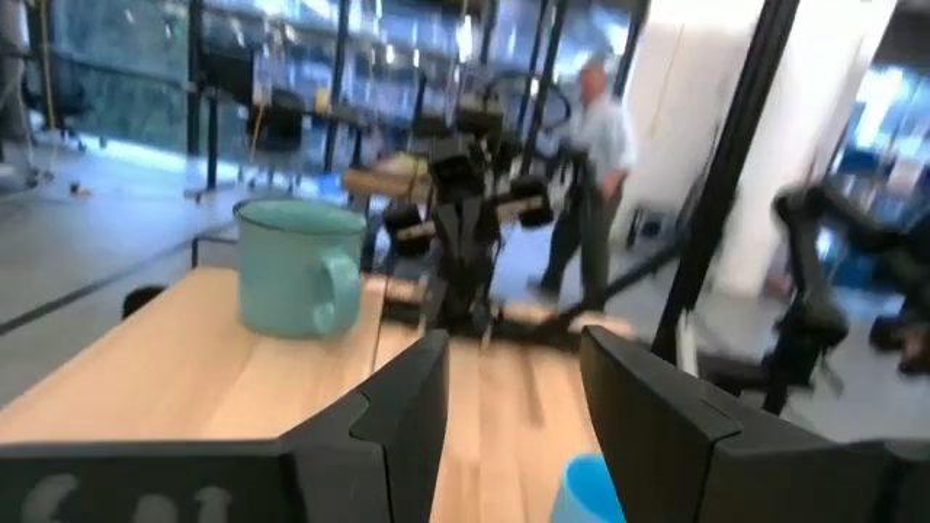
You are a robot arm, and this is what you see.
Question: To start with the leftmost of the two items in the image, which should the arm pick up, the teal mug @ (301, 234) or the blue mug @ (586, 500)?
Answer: The teal mug

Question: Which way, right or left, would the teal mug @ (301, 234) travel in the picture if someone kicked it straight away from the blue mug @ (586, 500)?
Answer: Left

